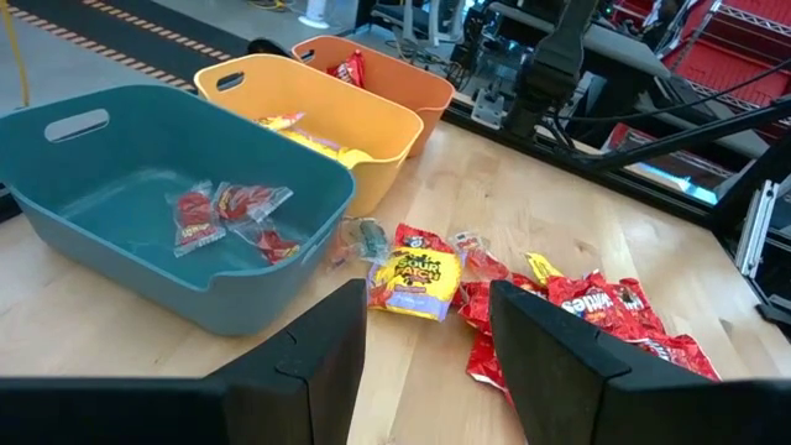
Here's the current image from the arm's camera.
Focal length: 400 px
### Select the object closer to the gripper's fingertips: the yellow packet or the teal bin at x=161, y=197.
The yellow packet

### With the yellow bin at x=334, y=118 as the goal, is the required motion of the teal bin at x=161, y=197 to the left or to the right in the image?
Right

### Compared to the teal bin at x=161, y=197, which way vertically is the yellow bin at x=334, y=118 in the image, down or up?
Up

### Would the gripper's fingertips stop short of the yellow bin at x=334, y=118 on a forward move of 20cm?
Yes

